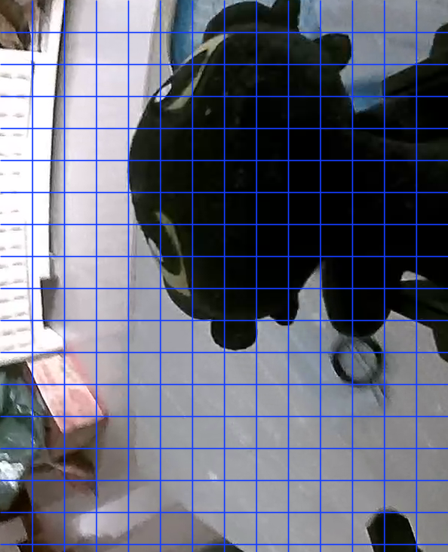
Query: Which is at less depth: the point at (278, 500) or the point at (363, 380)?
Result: the point at (363, 380)
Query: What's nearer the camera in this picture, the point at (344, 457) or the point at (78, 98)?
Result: the point at (344, 457)
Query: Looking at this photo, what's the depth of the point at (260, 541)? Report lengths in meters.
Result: 0.497 m
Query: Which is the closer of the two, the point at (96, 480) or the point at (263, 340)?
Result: the point at (263, 340)
